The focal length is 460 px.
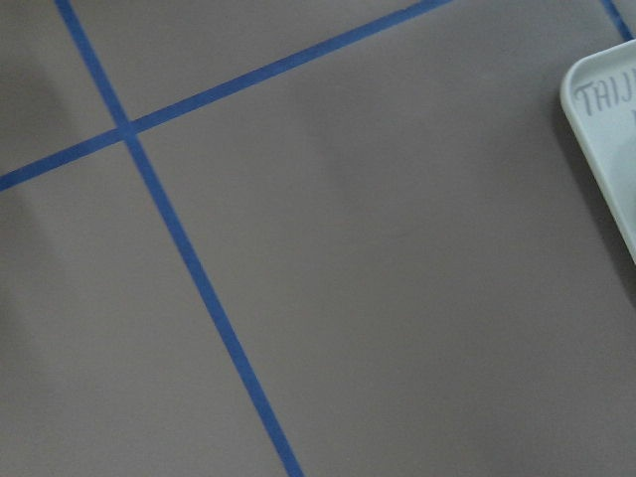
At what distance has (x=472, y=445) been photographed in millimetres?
318

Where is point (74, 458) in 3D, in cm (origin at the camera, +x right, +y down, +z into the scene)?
(-15.7, 13.9, 29.5)

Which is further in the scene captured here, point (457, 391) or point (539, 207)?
point (539, 207)

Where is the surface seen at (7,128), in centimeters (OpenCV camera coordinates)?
(-21.3, -7.7, 31.4)

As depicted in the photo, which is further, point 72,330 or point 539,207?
point 539,207

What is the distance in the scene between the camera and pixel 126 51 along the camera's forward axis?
0.33 m

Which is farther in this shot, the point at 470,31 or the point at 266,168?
the point at 470,31

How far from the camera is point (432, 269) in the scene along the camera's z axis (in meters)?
0.33

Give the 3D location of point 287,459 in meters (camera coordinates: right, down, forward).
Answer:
(-0.020, 0.145, 0.306)

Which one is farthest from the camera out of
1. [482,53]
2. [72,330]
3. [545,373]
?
[482,53]

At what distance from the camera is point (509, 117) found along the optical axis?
34.8 cm

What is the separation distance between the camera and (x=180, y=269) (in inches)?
12.37

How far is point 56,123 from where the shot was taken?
318 mm

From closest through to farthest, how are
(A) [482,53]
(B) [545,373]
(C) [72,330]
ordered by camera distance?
(C) [72,330], (B) [545,373], (A) [482,53]

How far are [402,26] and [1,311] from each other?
13.59 inches

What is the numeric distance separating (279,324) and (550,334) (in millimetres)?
194

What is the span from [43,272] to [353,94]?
24.7cm

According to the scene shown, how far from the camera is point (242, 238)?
0.32m

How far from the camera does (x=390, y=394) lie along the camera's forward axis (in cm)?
31.7

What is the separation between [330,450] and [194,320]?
0.414ft

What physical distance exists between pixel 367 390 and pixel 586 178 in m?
0.23

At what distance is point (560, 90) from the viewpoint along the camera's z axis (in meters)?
0.35

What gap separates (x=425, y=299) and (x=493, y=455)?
116 millimetres
